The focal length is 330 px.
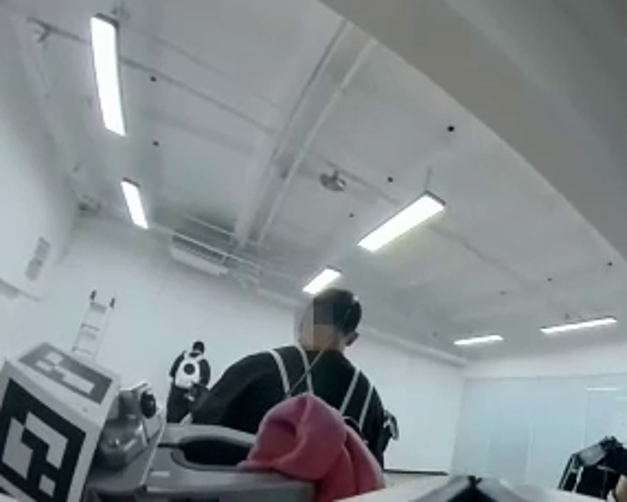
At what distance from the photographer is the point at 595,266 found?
127.80 inches

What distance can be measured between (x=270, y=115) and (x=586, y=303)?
513.6 centimetres

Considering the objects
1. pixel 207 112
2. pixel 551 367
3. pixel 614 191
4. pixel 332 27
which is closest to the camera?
pixel 614 191

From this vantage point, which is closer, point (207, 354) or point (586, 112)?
point (586, 112)

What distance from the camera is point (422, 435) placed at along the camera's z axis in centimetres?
588.1

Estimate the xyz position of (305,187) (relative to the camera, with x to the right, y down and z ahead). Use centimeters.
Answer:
(-10.8, -76.7, 431.5)

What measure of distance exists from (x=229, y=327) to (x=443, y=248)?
3772mm

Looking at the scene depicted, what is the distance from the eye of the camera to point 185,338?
5.734 metres

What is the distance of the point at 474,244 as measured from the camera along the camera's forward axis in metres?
4.042

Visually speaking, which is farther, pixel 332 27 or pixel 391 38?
pixel 332 27

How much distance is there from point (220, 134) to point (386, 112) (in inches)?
71.76

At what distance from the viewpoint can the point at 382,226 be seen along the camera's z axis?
2881 mm

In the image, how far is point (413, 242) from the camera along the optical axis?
14.919 feet

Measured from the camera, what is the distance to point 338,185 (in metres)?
2.645

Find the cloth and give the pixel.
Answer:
(316, 446)

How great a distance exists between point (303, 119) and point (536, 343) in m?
5.386

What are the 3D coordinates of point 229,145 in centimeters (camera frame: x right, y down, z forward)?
(-93.9, -111.9, 389.8)

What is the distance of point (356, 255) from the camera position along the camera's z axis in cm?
555.8
